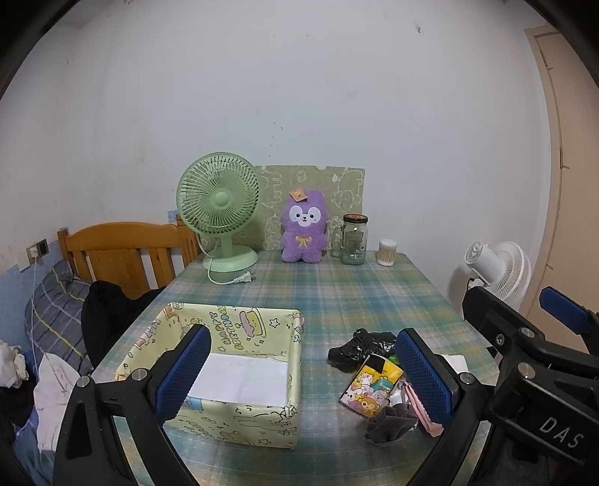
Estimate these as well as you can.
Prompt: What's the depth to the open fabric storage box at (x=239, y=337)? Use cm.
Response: 30.4 cm

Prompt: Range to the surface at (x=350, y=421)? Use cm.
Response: 23.0 cm

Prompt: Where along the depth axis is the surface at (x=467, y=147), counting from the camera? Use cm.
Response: 61.1 cm

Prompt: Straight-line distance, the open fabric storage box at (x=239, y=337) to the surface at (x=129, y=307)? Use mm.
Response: 751 mm

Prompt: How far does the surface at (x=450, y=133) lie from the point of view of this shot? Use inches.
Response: 23.5 in

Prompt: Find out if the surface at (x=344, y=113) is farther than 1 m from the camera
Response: No

